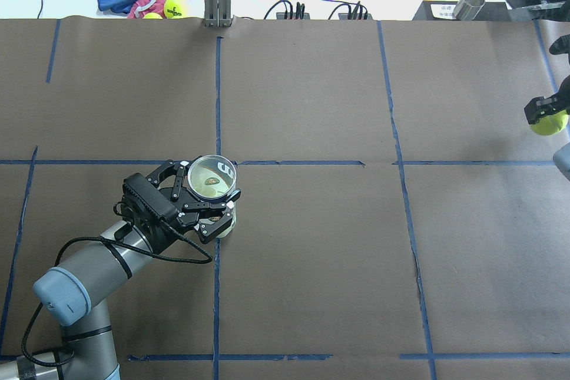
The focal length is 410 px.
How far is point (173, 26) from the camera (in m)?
1.029
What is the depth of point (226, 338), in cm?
76.6
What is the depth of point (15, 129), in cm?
92.6
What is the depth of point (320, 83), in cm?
97.6
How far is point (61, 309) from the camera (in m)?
0.519
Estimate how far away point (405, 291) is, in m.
0.799
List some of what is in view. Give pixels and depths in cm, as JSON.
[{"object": "blue cloth", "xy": [125, 6], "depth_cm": 117.0}, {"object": "aluminium frame post", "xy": [217, 14], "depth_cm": 99.4}, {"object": "yellow tennis ball on desk", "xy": [173, 9], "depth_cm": 112.3}, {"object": "pink cloth", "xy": [158, 7], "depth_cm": 114.8}, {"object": "silver metal cup", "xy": [465, 10], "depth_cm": 107.5}]
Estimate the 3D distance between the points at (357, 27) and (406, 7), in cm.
28.8
